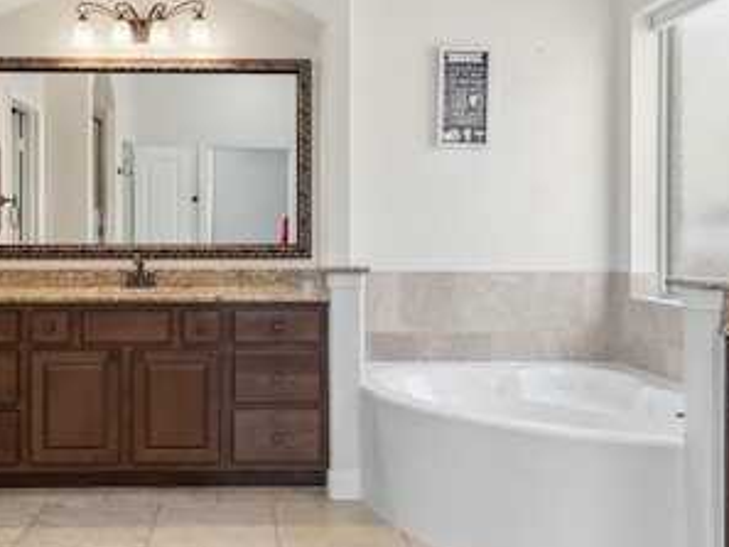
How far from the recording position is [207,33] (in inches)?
158

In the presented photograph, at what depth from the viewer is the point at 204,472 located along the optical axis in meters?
3.64

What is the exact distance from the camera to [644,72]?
4.22m

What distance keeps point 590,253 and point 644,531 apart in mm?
1889

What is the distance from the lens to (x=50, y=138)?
3999 mm

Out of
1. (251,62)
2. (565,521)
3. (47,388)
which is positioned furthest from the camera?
(251,62)

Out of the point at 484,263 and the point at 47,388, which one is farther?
the point at 484,263

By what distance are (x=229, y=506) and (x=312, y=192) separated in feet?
5.19

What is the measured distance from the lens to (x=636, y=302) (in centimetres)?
416

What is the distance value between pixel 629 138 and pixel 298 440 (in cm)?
219

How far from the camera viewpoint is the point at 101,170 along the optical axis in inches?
158

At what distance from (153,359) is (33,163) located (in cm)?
128

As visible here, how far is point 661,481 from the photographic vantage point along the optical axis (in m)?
2.74

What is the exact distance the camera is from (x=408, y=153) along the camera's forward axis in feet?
13.9

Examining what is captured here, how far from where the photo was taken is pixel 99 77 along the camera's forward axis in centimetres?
401

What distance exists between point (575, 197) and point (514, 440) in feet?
5.97

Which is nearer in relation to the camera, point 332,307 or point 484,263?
point 332,307

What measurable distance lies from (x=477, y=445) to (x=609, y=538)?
0.51 m

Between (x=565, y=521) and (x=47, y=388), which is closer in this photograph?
(x=565, y=521)

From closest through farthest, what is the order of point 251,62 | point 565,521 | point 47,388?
point 565,521 → point 47,388 → point 251,62

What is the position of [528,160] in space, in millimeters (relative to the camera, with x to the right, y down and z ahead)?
(815, -576, 4336)

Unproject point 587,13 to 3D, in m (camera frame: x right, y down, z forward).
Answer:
(1.11, -1.32, 4.35)

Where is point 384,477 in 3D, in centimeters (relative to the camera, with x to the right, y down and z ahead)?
(7, 83, 342)
